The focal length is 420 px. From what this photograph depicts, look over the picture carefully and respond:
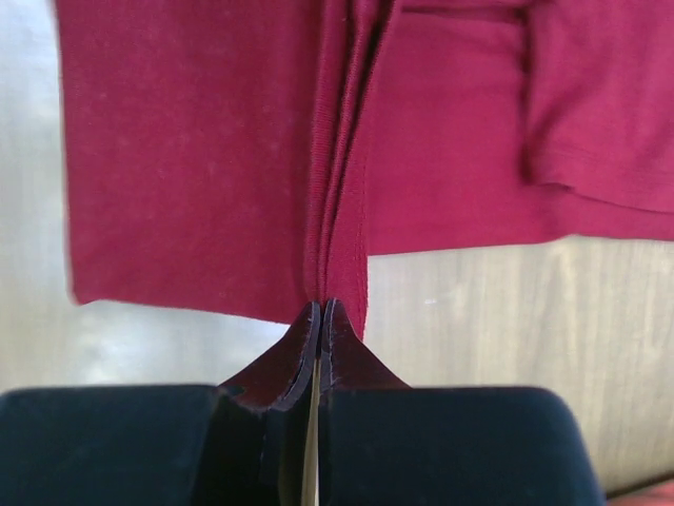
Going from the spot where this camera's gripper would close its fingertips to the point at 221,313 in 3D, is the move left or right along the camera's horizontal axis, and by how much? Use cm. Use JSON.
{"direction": "left", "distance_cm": 5.9}

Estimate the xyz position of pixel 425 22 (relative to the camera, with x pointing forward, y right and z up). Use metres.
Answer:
(0.212, 0.045, 0.119)

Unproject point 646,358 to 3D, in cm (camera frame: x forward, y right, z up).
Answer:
(31.9, 23.8, -8.0)

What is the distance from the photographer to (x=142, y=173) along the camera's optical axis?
0.655 feet

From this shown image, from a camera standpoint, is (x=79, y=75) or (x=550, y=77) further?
(x=550, y=77)

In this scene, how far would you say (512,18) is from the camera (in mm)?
224

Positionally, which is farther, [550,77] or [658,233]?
[658,233]

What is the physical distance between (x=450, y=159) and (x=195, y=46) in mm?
145

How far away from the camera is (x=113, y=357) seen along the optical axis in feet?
0.711

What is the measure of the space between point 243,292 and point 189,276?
2.9cm

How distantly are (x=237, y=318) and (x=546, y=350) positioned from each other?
0.699 ft

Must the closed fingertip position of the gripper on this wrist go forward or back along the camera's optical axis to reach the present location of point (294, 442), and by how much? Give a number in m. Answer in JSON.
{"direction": "back", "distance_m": 0.093}

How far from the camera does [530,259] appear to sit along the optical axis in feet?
0.886

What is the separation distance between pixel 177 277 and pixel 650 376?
35.6 cm

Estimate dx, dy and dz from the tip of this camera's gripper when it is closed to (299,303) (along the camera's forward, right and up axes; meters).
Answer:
(0.077, -0.016, -0.006)

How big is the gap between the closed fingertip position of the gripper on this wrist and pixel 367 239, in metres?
0.091

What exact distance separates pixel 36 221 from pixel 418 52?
0.206 metres

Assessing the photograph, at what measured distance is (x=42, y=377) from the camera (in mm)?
210

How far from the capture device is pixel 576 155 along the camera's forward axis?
0.248m

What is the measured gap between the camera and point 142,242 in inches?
8.10

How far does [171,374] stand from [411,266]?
5.86 inches

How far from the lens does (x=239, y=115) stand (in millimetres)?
203

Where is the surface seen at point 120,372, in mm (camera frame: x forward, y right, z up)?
(219, -116, -62)

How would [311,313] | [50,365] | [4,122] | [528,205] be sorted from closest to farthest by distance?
[311,313] < [4,122] < [50,365] < [528,205]

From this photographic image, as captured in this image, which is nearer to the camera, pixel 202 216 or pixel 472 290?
pixel 202 216

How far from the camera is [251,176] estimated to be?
21.1 centimetres

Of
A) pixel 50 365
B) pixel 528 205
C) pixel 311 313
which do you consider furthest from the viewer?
pixel 528 205
